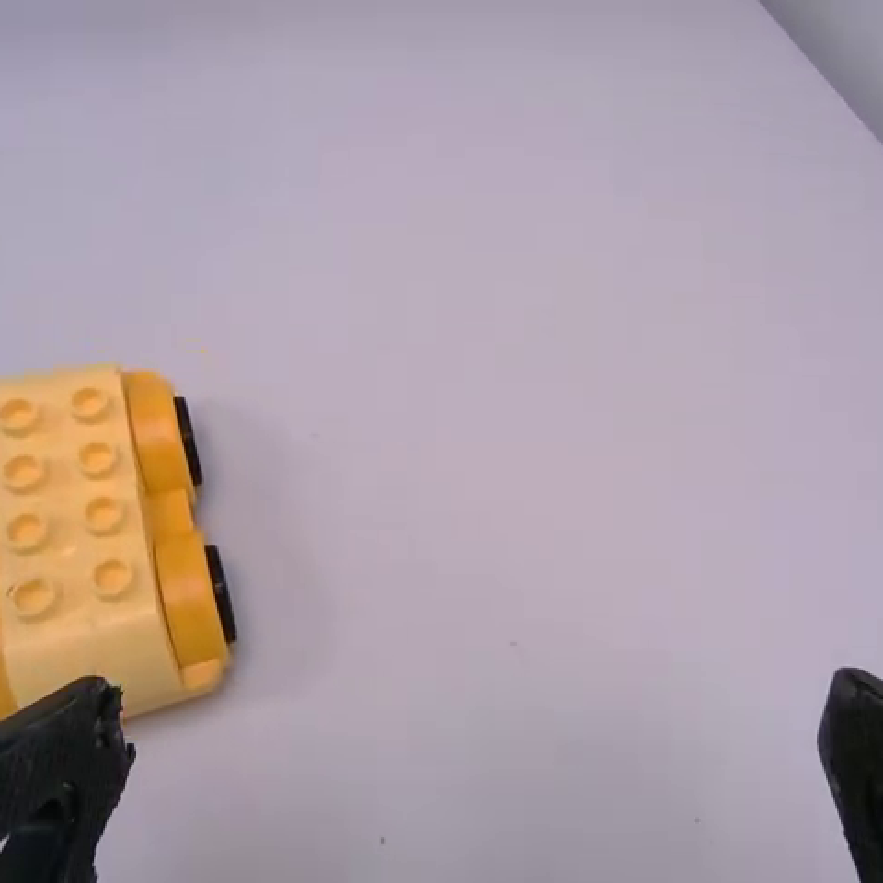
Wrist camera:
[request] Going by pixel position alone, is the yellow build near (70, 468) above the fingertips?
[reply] Yes.
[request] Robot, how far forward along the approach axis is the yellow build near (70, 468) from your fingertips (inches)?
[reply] The yellow build near (70, 468): 3in.
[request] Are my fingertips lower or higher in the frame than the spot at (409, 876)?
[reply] In the frame, the fingertips appear higher than the spot at (409, 876).
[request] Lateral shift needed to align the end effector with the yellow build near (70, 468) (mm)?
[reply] Approximately 95mm left.
